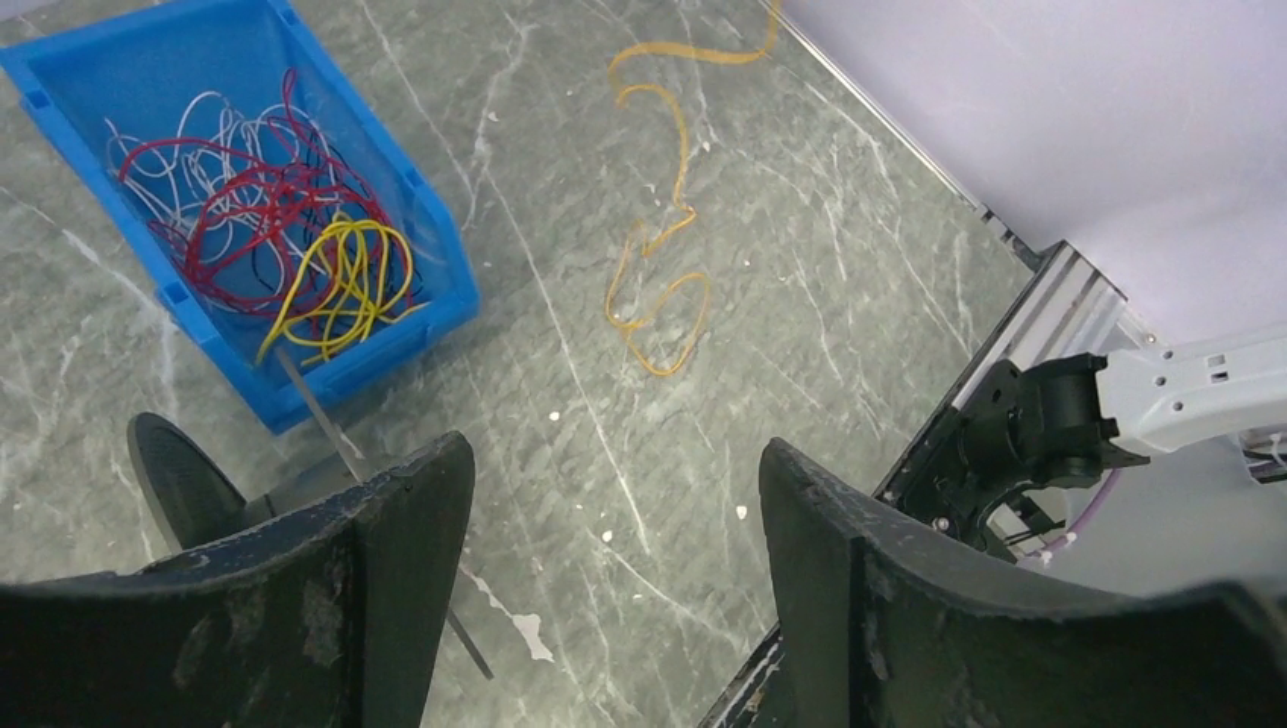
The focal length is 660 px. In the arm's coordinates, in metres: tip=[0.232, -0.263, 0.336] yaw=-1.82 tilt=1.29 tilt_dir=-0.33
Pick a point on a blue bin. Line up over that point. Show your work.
Blue bin: at (122, 69)
Where the gripper would land: (497, 568)
Gap right in the picture: about -0.256 m
Gap up in the picture: about 0.268 m
Picture right, in the arm's axes = (cos(yaw), sin(yaw)) = (cos(-1.82), sin(-1.82)) = (-0.247, -0.969)
Picture up, in the arm's axes = (-sin(yaw), cos(yaw)) = (0.969, -0.247)
Move = gap right * picture right + gap up * picture up = -0.256 * (-0.247, -0.969) + 0.268 * (0.969, -0.247) = (0.323, 0.182) m
Goal = tip + move = (0.232, -0.263) + (0.323, 0.182) = (0.555, -0.081) m
Length of the move = sqrt(0.323^2 + 0.182^2) = 0.371 m
Lined up to begin with (within 0.02 m)? 0.371 >= 0.02, so no
